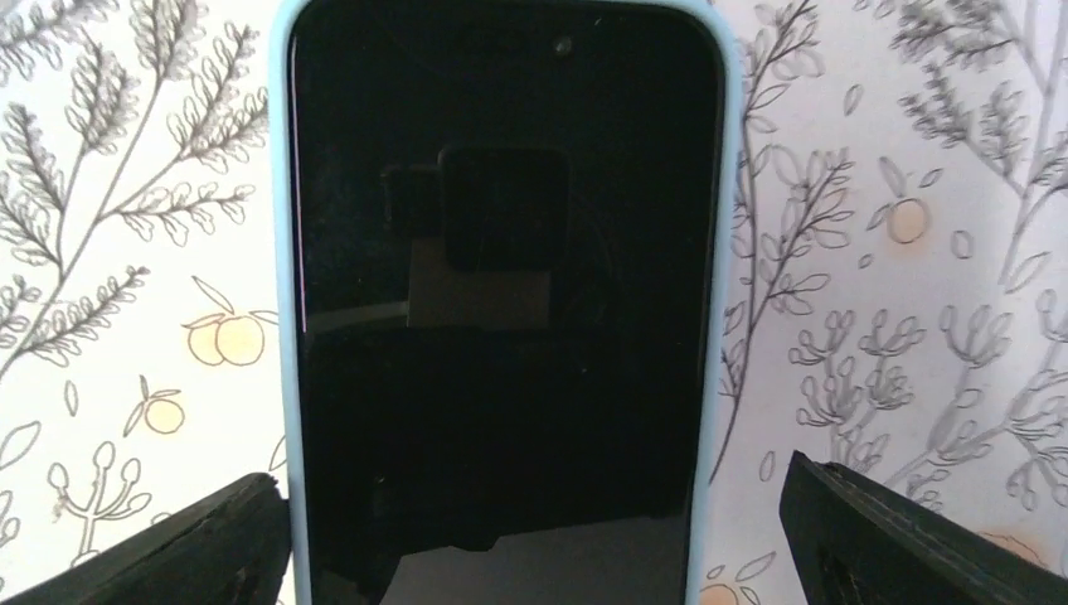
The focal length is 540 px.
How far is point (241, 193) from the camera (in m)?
0.095
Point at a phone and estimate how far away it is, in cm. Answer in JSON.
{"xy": [505, 131], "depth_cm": 9.3}
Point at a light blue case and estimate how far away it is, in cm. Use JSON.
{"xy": [287, 311], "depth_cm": 9.6}
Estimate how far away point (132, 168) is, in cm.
9.2
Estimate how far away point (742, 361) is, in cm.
11.1
